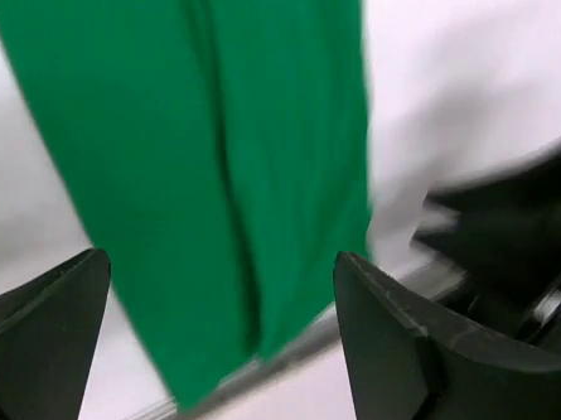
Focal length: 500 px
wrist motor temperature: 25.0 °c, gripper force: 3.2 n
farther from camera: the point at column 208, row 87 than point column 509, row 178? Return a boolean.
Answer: false
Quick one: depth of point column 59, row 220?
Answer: 24.9 centimetres
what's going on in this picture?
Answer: a folded piece of green fabric lies on a whitish surface, with dark gripper fingers at the bottom and another dark, blurry thing on the right.
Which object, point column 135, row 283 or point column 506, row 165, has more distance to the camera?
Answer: point column 506, row 165
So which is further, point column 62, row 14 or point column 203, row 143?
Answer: point column 203, row 143
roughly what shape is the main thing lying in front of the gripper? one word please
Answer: rectangular
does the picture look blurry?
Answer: yes, it looks pretty blurry.
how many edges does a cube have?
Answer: twelve edges
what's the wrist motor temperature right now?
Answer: the wrist motor temperature is 25.0 °c.
